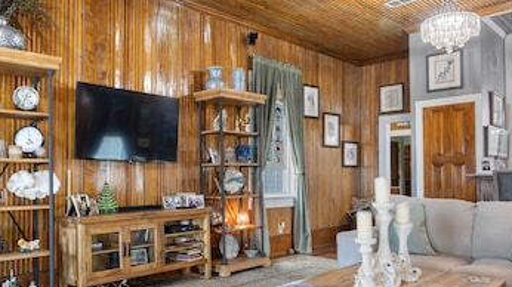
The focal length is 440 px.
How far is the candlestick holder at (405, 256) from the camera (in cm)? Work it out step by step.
Opposite edges: (402, 223), (411, 282)
True size: about 35.0 cm
Size in pixels = sqrt((411 - 402)^2 + (282 - 223)^2) = 60 px
Distance from the camera = focal length * true size / size in pixels = 440 * 35.0 / 60 = 256.7 cm
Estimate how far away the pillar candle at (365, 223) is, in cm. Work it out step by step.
Opposite edges: (364, 209), (365, 240)
True size: about 15.1 cm
Size in pixels = sqrt((365 - 364)^2 + (240 - 209)^2) = 31 px
Distance from the camera = focal length * true size / size in pixels = 440 * 15.1 / 31 = 214.3 cm
